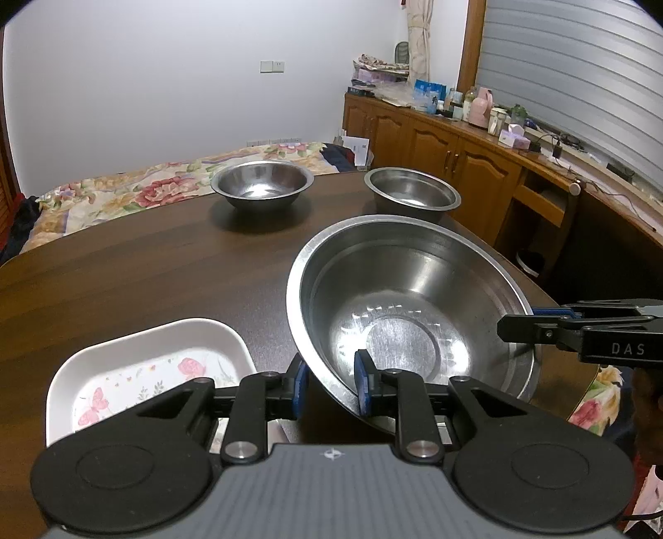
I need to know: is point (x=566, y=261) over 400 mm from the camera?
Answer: yes
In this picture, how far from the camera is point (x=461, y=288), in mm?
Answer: Depth: 225 mm.
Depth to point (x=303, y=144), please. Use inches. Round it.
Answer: That's 56 in.
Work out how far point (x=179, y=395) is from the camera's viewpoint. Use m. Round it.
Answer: Estimated at 0.08 m.
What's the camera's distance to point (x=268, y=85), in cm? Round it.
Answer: Maybe 177 cm.
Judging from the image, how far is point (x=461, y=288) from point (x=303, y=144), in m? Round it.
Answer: That's roughly 1.42 m.
